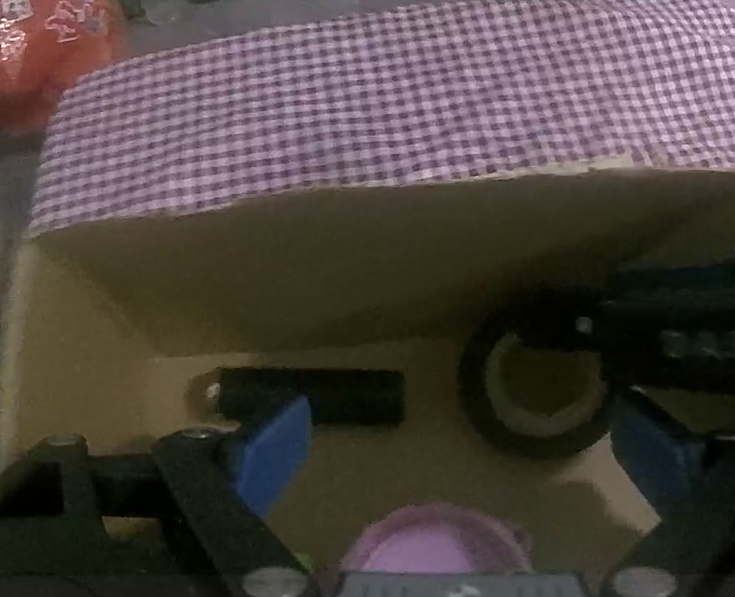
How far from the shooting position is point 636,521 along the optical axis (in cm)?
24.0

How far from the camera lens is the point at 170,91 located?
34.9cm

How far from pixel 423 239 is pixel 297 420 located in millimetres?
93

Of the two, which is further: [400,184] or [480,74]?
[480,74]

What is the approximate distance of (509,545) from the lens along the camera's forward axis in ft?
0.729

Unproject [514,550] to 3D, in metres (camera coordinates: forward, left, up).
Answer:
(0.222, -0.053, -0.097)

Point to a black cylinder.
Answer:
(312, 397)

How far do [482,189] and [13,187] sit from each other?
96.8 centimetres

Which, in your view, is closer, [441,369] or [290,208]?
[290,208]

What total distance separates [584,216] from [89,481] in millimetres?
171

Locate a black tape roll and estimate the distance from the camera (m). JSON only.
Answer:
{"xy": [533, 397], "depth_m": 0.257}

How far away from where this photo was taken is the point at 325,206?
0.190 m

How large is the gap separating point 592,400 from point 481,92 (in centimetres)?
18.6

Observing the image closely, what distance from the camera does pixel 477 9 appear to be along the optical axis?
1.199 feet

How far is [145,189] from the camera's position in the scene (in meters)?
0.319

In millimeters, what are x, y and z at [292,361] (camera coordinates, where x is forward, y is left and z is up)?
(276, 34, -28)

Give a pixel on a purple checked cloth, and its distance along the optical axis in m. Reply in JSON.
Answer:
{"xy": [455, 87], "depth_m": 0.341}

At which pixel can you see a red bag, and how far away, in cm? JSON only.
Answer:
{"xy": [11, 38], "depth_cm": 69.0}

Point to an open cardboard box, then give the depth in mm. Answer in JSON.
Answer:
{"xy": [370, 262], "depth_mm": 219}

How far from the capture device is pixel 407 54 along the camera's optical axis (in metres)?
0.353

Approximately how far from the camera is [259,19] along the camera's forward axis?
107.4 centimetres

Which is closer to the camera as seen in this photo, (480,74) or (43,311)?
(43,311)
